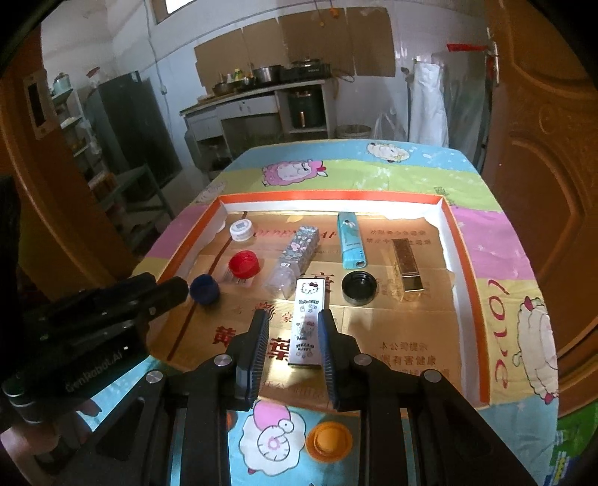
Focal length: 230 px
Quick one: depth of the point at (140, 162)? Roughly is fine. 2.0 metres.
what's the real distance the point at (331, 126) to the point at (251, 131)
Roughly is fine. 0.7 metres.
Distance from camera: which is greater, the point at (331, 126) or the point at (419, 205)? The point at (331, 126).
What is the distance between the camera and the point at (428, 195)? Roughly is fine. 0.2 metres.
Can you tell how far the point at (251, 119) is from the camera? Roughly is fine. 1.7 metres.
